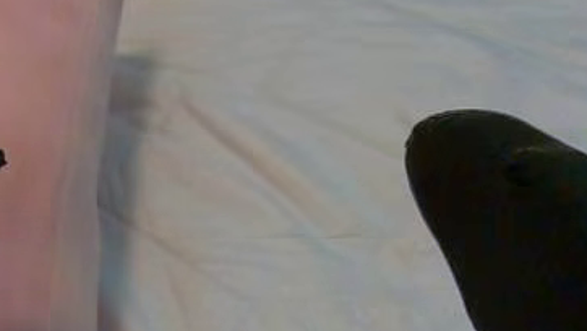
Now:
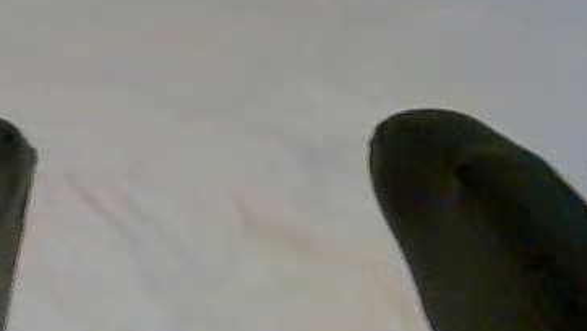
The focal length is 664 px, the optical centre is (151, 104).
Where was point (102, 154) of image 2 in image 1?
[281, 55]
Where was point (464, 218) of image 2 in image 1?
on the gripper
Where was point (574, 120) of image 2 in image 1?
out of view
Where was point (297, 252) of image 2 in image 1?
out of view
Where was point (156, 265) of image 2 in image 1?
[391, 238]
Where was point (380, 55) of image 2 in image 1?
out of view
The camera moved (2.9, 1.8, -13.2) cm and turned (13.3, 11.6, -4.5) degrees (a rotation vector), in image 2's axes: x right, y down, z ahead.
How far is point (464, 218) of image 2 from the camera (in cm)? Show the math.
Same point in image 1: it moves with the camera, so can't triangulate
Depth ≈ 8.0 cm
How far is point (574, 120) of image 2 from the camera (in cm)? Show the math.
Same point in image 1: out of view, so can't triangulate
Depth ≈ 49.4 cm
